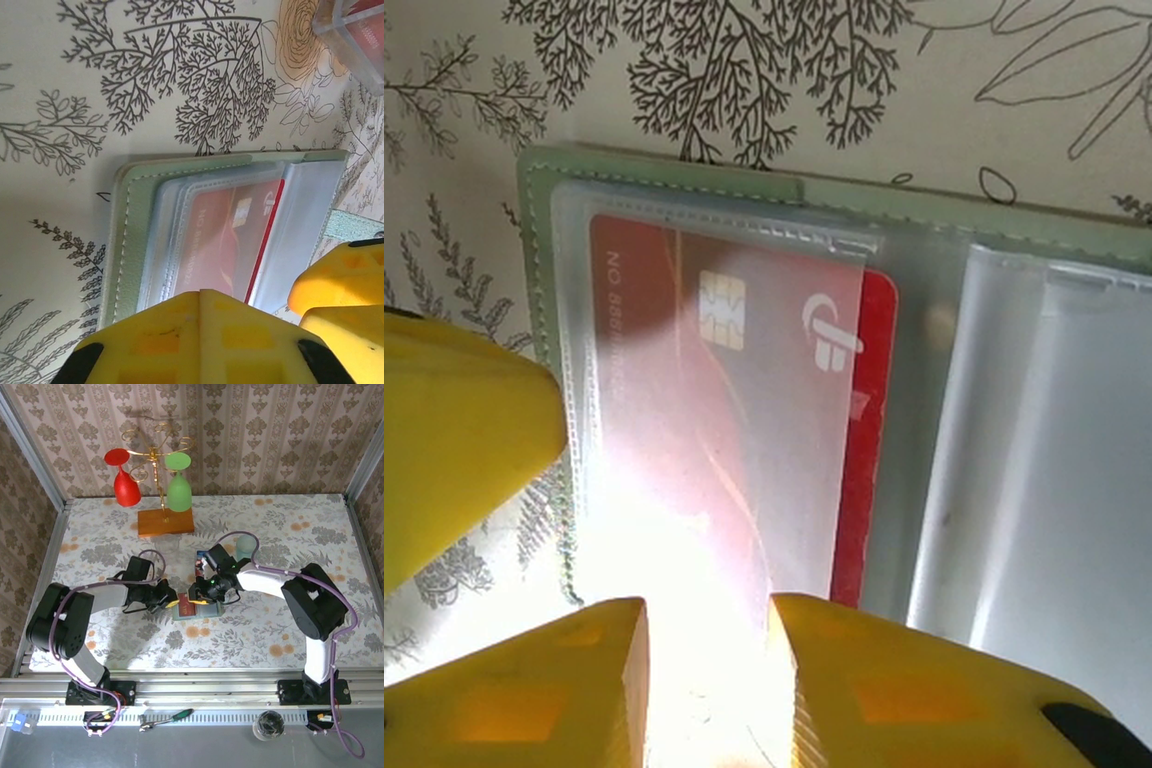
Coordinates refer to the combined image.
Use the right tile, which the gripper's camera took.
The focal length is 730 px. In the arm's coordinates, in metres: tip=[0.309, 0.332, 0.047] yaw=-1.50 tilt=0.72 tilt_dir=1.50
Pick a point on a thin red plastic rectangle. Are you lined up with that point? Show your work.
Thin red plastic rectangle: at (714, 411)
Where the gripper would land, going straight down: (810, 546)
Error right in the picture: about -0.018 m
Error up in the picture: about 0.017 m
Picture right, in the arm's axes = (cos(yaw), sin(yaw)) = (cos(-1.50), sin(-1.50)) = (0.071, -0.997)
Picture up, in the arm's axes = (-sin(yaw), cos(yaw)) = (0.997, 0.071)
Move = error right * picture right + error up * picture up = -0.018 * (0.071, -0.997) + 0.017 * (0.997, 0.071) = (0.016, 0.019) m
New position = tip + move = (0.309, 0.332) + (0.016, 0.019) = (0.325, 0.351) m
Distance to move = sqrt(0.016^2 + 0.019^2) = 0.025 m
Lined up (within 0.02 m)? 0.025 >= 0.02, so no
